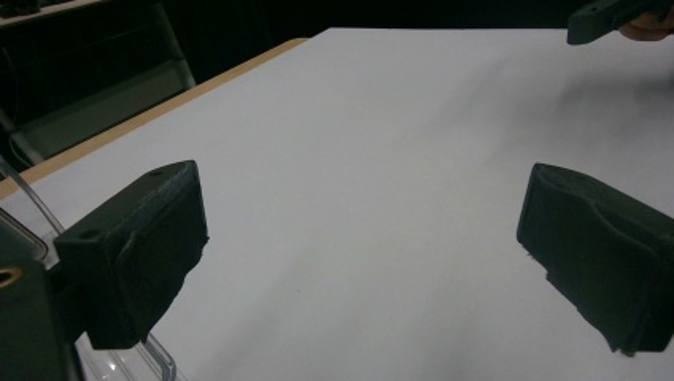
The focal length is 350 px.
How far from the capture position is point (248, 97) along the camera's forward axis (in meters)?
0.445

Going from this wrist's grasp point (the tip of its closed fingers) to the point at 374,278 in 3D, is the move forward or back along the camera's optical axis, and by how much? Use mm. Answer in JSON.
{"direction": "forward", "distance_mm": 85}

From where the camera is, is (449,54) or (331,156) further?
(449,54)

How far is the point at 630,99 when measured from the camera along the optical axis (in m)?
0.307

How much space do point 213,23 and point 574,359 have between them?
100.03 inches

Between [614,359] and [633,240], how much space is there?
0.124 meters

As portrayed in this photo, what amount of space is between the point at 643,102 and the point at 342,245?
298mm

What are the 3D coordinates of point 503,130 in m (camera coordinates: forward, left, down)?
(0.297, -0.145, -0.051)

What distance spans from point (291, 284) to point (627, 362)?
0.161 metres

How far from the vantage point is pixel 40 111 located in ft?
5.018

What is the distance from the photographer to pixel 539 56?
0.414 metres

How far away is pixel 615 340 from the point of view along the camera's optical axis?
6.7cm

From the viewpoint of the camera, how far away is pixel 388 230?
22.6 cm

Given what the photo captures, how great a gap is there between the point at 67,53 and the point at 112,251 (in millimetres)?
2031

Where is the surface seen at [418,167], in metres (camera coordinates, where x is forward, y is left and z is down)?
(0.274, -0.067, -0.018)

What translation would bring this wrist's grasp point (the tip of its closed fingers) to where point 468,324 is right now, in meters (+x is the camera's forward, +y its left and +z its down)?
(0.056, -0.055, 0.060)

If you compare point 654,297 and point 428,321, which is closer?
point 654,297

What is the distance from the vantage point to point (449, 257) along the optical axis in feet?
0.660

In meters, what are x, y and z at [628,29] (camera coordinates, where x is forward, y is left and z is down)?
(0.289, -0.248, -0.136)

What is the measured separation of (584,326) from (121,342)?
186mm

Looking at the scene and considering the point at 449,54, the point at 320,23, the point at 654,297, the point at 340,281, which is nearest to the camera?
the point at 654,297

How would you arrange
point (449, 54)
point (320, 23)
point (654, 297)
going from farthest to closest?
point (320, 23) > point (449, 54) > point (654, 297)

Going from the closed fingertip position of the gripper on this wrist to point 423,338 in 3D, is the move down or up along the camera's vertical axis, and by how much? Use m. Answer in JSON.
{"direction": "down", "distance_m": 0.066}

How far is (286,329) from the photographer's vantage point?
0.181m

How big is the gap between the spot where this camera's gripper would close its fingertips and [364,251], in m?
0.108

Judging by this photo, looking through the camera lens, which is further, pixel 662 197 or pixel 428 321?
pixel 662 197

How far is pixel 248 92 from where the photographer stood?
0.458 metres
